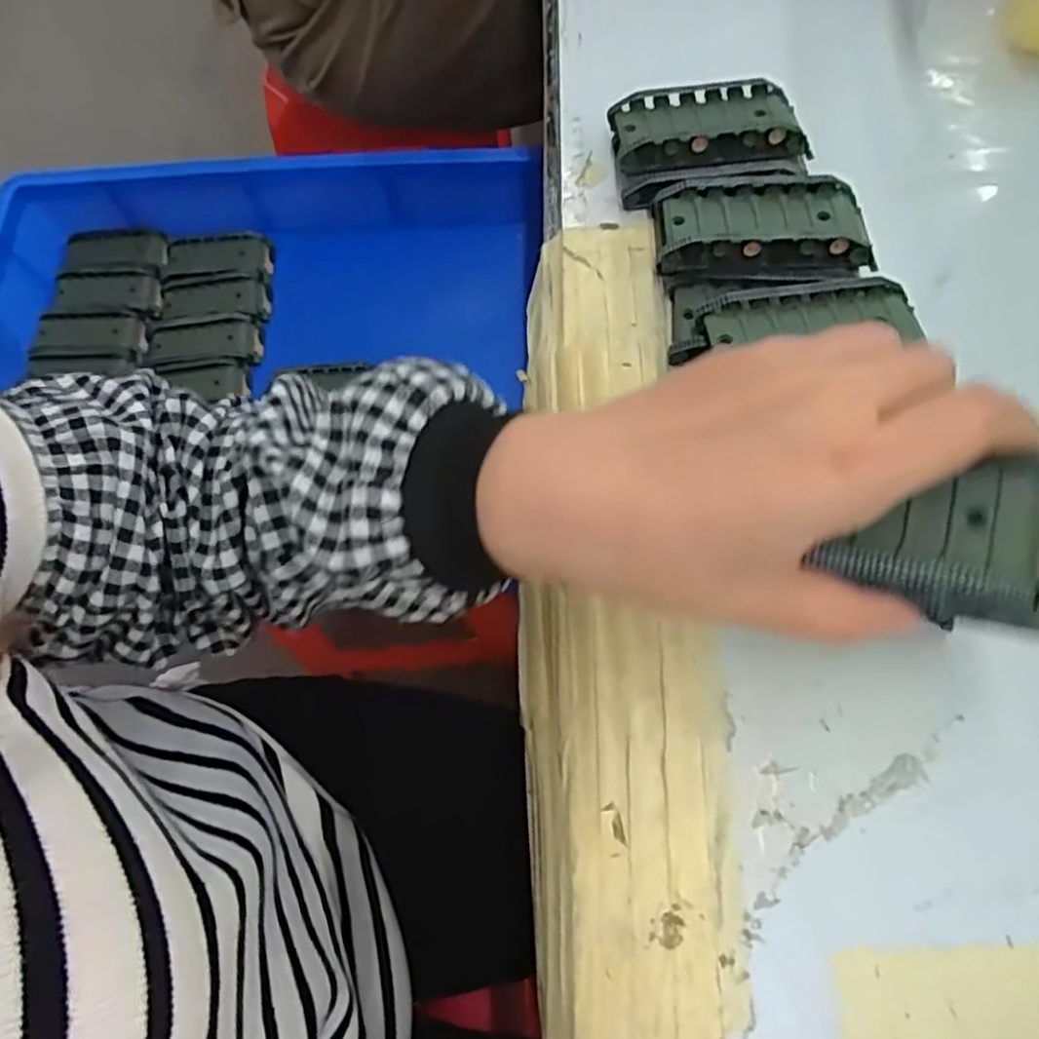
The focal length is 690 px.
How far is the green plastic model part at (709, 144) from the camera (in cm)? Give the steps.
Endpoints: (614, 158), (795, 114)
Real size ≈ 9.6 cm
Apparent size = √((795 − 614)² + (158 − 114)²) = 186 px
Distance = focal length × real size ÷ apparent size = 690 × 9.6 ÷ 186 = 35.6 cm
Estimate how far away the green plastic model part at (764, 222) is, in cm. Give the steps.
Endpoints: (655, 226), (866, 226)
Real size ≈ 10.0 cm
Apparent size = 866 − 655 = 211 px
Distance = focal length × real size ÷ apparent size = 690 × 10.0 ÷ 211 = 32.7 cm
